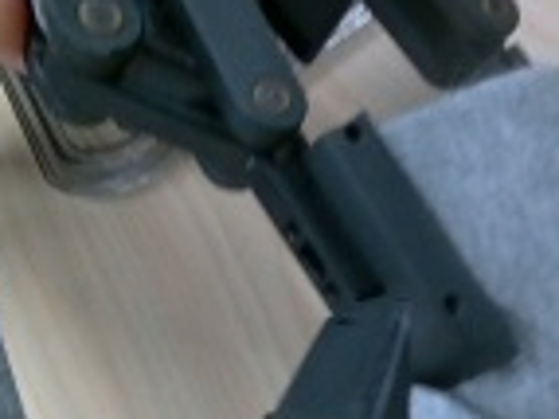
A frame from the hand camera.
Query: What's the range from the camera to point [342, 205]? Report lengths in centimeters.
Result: 11.7
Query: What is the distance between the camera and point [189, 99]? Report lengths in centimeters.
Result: 11.9
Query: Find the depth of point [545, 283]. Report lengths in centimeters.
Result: 11.0
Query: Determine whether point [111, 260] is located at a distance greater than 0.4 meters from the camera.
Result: Nope.
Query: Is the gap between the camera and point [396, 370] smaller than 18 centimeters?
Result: Yep.
